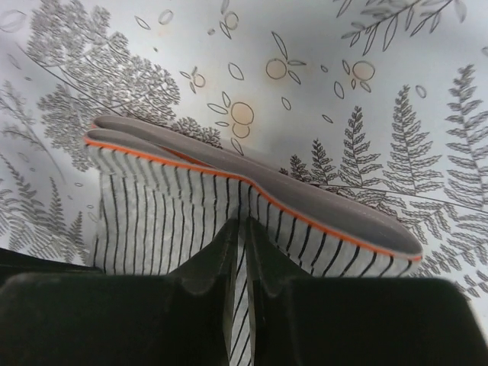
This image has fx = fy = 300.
How far does the fabric at <353, 97> sit from the gripper fingertips?
7.7 centimeters
Please report the distance between the fingertips and the striped cloth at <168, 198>.
4.4 centimeters
